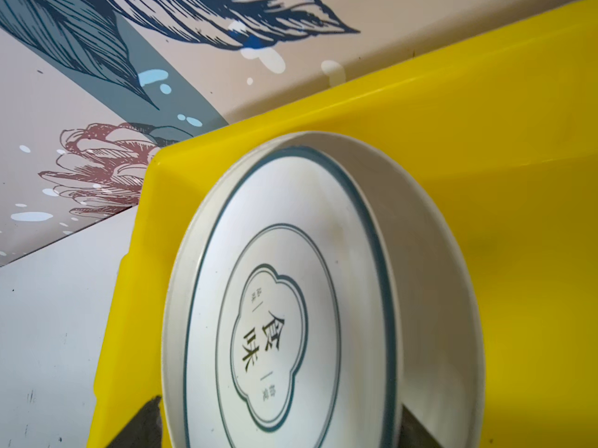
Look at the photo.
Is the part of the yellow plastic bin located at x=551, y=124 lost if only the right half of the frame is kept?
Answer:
no
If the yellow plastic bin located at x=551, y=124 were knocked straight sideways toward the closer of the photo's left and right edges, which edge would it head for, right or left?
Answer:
right
